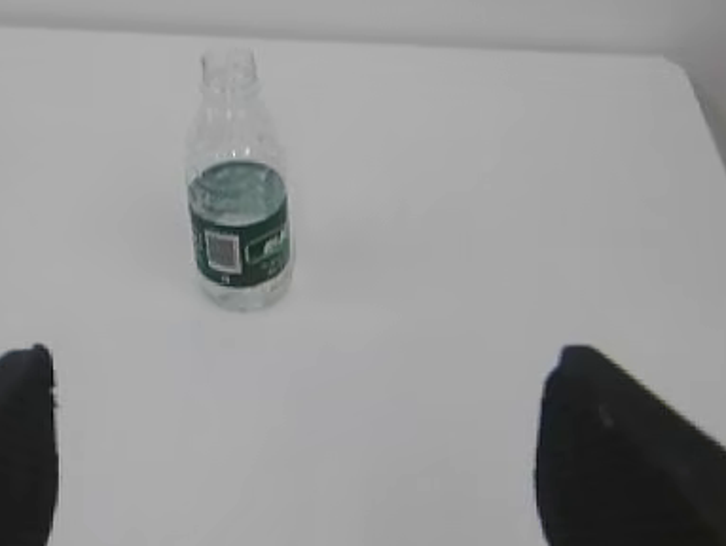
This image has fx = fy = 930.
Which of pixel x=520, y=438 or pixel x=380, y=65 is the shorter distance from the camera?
Pixel x=520, y=438.

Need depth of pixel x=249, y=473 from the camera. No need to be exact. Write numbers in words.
Forty-nine centimetres.

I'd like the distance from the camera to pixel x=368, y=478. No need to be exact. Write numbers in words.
Forty-nine centimetres.

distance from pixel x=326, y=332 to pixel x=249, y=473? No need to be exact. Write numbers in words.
Eleven centimetres.

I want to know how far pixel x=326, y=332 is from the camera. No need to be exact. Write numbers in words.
Fifty-six centimetres.

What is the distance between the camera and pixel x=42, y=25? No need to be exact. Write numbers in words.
Eighty-three centimetres.

